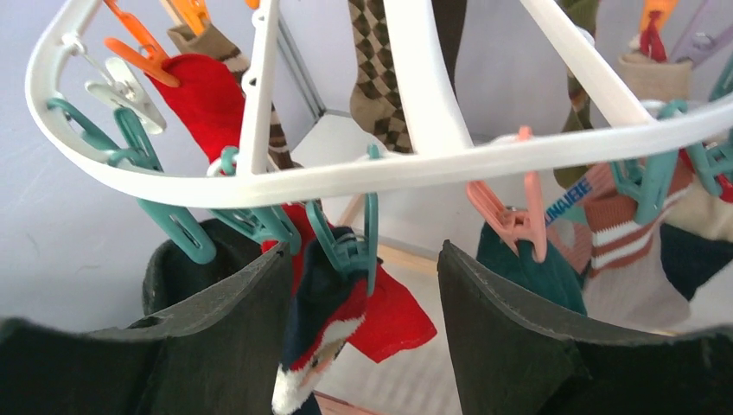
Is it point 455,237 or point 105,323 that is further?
point 105,323

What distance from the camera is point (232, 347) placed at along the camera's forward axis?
0.081 meters

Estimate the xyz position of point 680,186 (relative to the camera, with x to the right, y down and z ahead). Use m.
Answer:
(0.170, -0.012, 0.201)

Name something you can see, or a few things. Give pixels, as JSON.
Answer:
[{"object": "teal clip", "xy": [370, 220]}]

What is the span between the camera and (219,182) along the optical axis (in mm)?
143

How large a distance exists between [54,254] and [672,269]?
834mm

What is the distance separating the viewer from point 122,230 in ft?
2.301

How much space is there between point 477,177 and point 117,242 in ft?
2.514

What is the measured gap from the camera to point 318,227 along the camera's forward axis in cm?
16.6

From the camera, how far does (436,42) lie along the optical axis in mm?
176

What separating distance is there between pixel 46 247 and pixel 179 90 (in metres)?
0.514

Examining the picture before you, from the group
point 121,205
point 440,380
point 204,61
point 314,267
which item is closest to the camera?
point 314,267

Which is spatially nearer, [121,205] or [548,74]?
[548,74]

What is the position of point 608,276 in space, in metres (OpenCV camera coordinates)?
(0.147, 0.042, 0.227)

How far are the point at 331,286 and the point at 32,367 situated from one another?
139 millimetres

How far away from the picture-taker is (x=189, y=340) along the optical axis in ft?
0.202

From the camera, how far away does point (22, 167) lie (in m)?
0.560

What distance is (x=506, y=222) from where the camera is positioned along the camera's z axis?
0.588 ft
